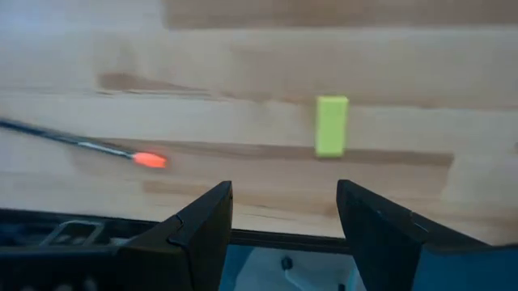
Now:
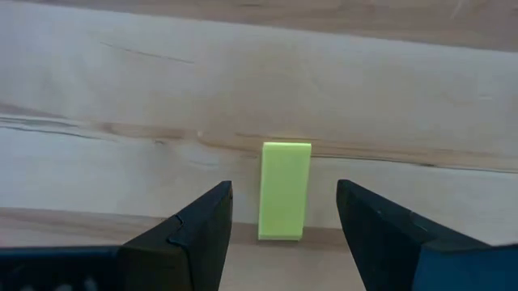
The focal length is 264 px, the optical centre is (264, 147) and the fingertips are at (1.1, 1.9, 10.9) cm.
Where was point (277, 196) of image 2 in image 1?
[327, 129]
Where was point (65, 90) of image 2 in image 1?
[204, 74]
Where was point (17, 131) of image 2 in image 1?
[180, 98]
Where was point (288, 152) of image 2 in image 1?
[333, 104]
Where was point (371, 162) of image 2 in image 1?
[389, 107]
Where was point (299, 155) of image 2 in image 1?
[340, 106]
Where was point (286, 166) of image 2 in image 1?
[332, 113]
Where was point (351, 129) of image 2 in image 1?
[375, 87]
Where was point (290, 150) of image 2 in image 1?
[334, 103]
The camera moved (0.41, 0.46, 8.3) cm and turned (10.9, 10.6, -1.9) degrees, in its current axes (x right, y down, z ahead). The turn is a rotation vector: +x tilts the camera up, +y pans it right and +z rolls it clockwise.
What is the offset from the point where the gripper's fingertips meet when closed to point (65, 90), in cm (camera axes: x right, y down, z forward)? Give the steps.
Match in image 1: (204, 74)
Lens distortion: small
With the camera's turn undone = (204, 74) rotated by (-10.9, -10.6, 1.9) degrees = (155, 121)
Disparity in x = 155 - 65 = 90 px
Pixels from centre = 155 - 264 = -109 px
Depth = (focal length · move right - pixels from centre · move ahead) / disparity = (264 · 0.41 - (-109) · 8.3) / 90 = (108.24 - (-904.7)) / 90 = 1012.94 / 90 = 11.3 cm
Right of the camera ≈ -8.7 cm
Down from the camera ≈ -2.5 cm
Offset = (right, down, depth) - fingertips = (-8.7, -2.5, 11.3) - (1.1, 1.9, 10.9) = (-9.8, -4.4, 0.4) cm
Would the fingertips close on that exact spot? no
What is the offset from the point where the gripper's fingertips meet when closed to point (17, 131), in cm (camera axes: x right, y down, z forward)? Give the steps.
Match in image 1: (180, 98)
Lens distortion: small
With the camera's turn undone = (180, 98) rotated by (-10.9, -10.6, 1.9) degrees = (125, 143)
Disparity in x = 125 - 17 = 108 px
Pixels from centre = 125 - 264 = -139 px
Depth = (focal length · move right - pixels from centre · move ahead) / disparity = (264 · 0.41 - (-139) · 8.3) / 108 = (108.24 - (-1153.7)) / 108 = 1261.94 / 108 = 11.7 cm
Right of the camera ≈ -11.1 cm
Down from the camera ≈ -0.7 cm
Offset = (right, down, depth) - fingertips = (-11.1, -0.7, 11.7) - (1.1, 1.9, 10.9) = (-12.2, -2.6, 0.8) cm
Would the fingertips close on that exact spot? no
